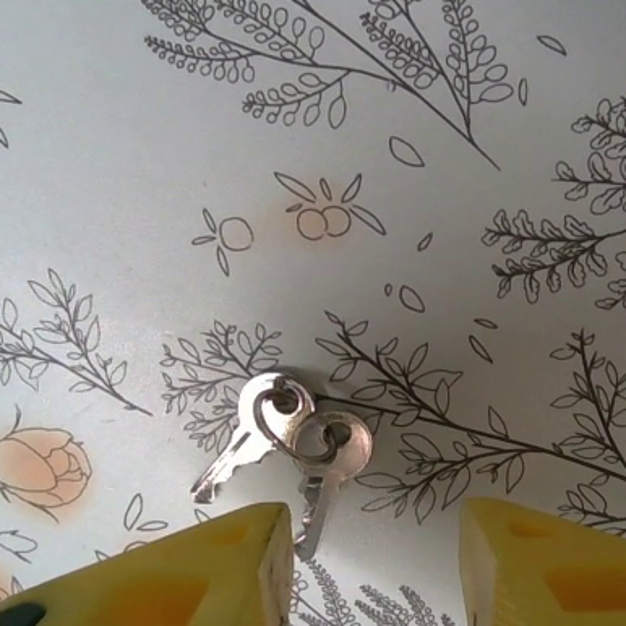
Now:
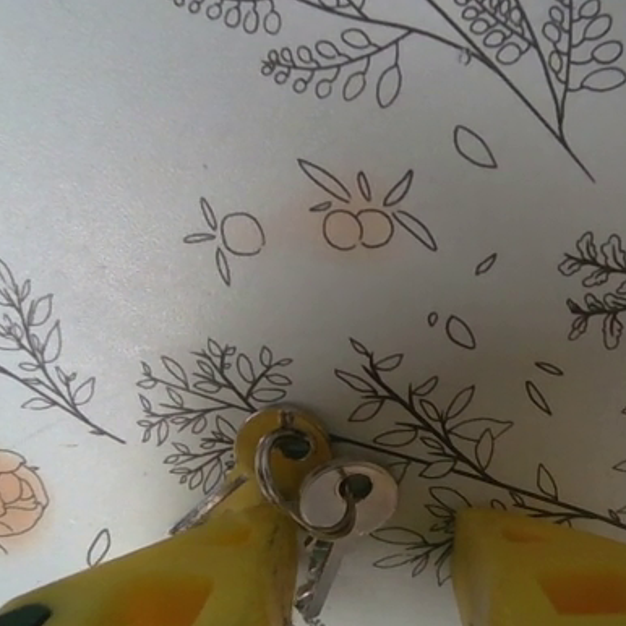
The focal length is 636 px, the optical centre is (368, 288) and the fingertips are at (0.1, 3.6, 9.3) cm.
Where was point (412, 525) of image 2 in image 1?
[391, 470]
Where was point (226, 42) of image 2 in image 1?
[215, 91]
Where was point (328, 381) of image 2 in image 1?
[311, 348]
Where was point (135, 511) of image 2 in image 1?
[162, 475]
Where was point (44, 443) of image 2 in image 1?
[87, 420]
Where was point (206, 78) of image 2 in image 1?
[202, 118]
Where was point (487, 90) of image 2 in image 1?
[410, 108]
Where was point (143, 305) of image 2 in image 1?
[162, 298]
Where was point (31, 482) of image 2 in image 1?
[77, 456]
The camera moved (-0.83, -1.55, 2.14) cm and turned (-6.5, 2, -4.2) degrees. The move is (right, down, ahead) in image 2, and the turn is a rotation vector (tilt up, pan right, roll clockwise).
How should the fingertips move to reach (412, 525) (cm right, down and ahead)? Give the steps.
Match in image 1: (391, 470)
Lens distortion: small
Corrected for the turn = (391, 470) rotated by (6.5, -2, 4.2) degrees = (358, 394)
Disparity in y = 394 - 525 = -131 px
Pixels from centre = 394 - 288 = 106 px
Depth = (focal length * move down - pixels from centre * move ahead) / disparity = (636 * (-1.55) - 106 * 2.14) / (-131) = (-985.8 - 226.84) / (-131) = -1212.64 / (-131) = 9.3 cm
Right of the camera = (x - centre x) * depth / focal length = (412 - 368) * 9.3 / 636 = 0.6 cm
Down from the camera = (y - centre y) * depth / focal length = (525 - 288) * 9.3 / 636 = 3.5 cm
From the fingertips = (right, down, depth) - fingertips = (0.6, 3.5, 9.3) - (0.1, 3.6, 9.3) = (0.5, -0.1, 0.0) cm
Would the fingertips close on that exact spot? yes
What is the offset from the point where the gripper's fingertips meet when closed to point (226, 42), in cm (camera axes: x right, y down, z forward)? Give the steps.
Match in image 1: (215, 91)
Lens distortion: small
Corrected for the turn = (215, 91) rotated by (6.5, -2, 4.2) degrees = (202, -6)
Disparity in y = -6 - 42 = -48 px
Pixels from centre = -6 - 288 = -294 px
Depth = (focal length * move down - pixels from centre * move ahead) / disparity = (636 * (-1.55) - (-294) * 2.14) / (-48) = (-985.8 - (-629.16)) / (-48) = -356.64 / (-48) = 7.4 cm
Right of the camera = (x - centre x) * depth / focal length = (226 - 368) * 7.4 / 636 = -1.7 cm
Down from the camera = (y - centre y) * depth / focal length = (42 - 288) * 7.4 / 636 = -2.9 cm
From the fingertips = (right, down, depth) - fingertips = (-1.7, -2.9, 7.4) - (0.1, 3.6, 9.3) = (-1.8, -6.5, -1.9) cm
Would the fingertips close on that exact spot? no
